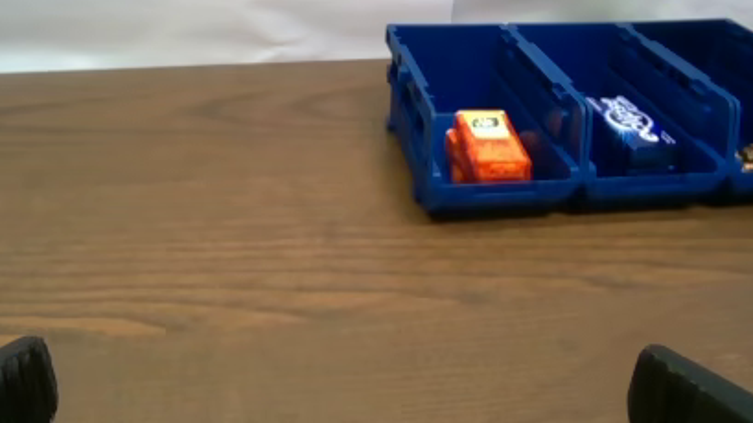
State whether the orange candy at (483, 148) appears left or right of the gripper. Right
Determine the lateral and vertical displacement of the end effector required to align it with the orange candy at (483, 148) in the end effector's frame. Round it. Right: 8cm and down: 9cm
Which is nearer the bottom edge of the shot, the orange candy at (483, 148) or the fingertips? The fingertips
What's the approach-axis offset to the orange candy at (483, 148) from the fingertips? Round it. Approx. 29cm
